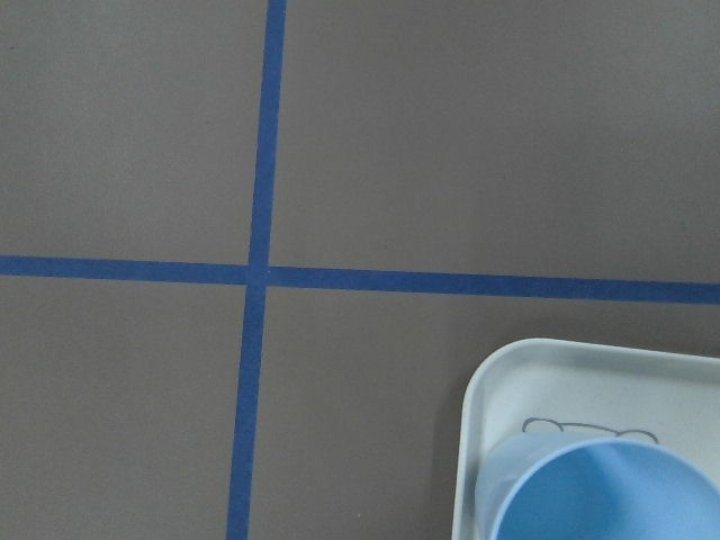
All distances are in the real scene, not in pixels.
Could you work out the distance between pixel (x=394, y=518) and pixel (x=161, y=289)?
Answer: Roughly 153 millimetres.
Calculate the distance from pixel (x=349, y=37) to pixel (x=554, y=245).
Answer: They're about 149 millimetres apart.
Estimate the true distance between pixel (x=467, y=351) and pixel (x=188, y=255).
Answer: About 143 millimetres apart.
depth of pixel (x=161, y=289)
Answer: I'd say 256 millimetres.
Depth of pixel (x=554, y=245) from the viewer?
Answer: Close to 251 millimetres.
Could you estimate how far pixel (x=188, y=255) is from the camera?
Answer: The depth is 258 millimetres.
